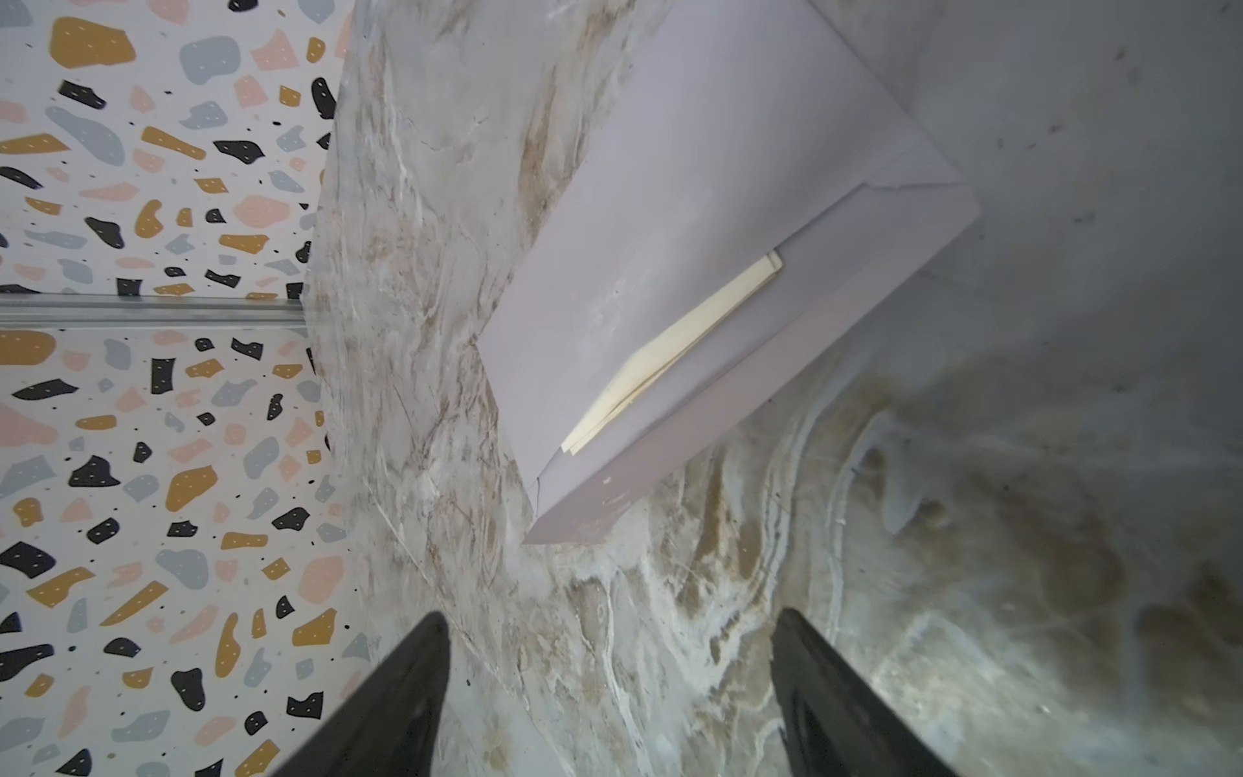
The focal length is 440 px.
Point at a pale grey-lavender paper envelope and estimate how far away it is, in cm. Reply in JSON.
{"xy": [672, 201], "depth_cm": 16.0}
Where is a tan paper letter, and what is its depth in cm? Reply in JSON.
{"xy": [672, 344], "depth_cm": 16.5}
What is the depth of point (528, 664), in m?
0.266
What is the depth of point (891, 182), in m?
0.110
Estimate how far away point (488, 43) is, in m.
0.242
